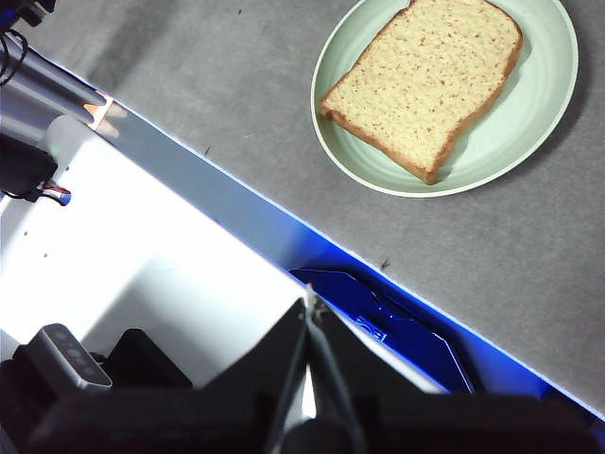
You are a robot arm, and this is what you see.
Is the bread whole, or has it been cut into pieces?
Whole, in one slice
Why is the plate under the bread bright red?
The plate isn't bright red; it is pale green.
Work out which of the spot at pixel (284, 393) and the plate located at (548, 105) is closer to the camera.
The spot at pixel (284, 393).
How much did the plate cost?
I can't tell what the plate cost from a photo.
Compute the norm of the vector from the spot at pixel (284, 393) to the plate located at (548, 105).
Around 30.8 cm.
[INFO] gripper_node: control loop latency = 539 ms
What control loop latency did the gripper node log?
The gripper node logged a control loop latency of 539 ms.
